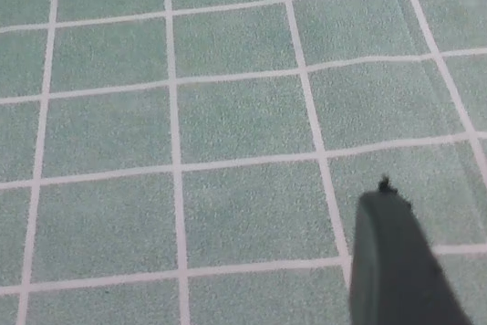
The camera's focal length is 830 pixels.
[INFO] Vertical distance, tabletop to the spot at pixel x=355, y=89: 0.0 in
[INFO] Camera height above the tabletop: 8.7 in
